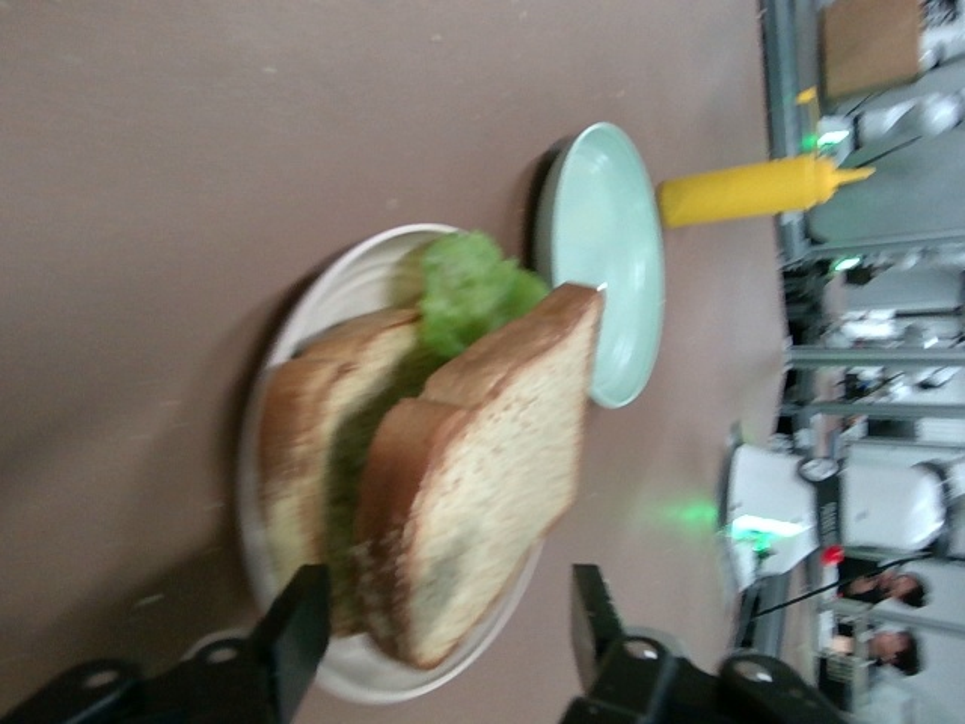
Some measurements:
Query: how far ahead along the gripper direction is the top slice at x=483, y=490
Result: 2.9 cm
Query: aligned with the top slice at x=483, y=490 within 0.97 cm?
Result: no
